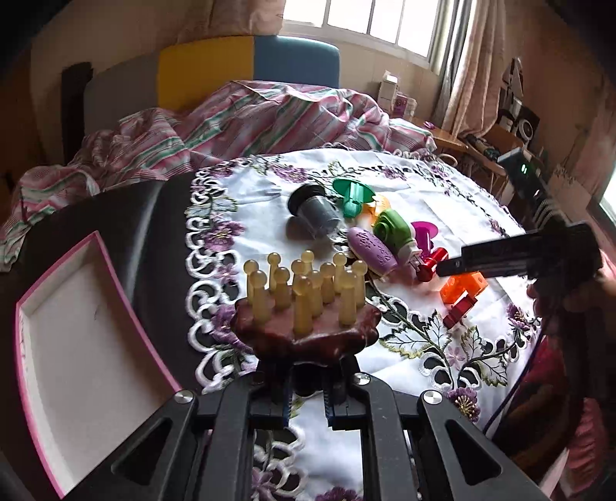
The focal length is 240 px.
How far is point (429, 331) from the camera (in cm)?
23.3
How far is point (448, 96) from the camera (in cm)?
110.0
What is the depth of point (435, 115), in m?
1.268
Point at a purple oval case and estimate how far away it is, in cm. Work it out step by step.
Location: (364, 244)
Opposite edges: (349, 229), (391, 271)
Size in the image = √((391 - 349)² + (271 - 229)²) = 59 px
Real size ≈ 7.4 cm
Distance from the camera = focal length × real size / size in the image = 240 × 7.4 / 59 = 30.1 cm
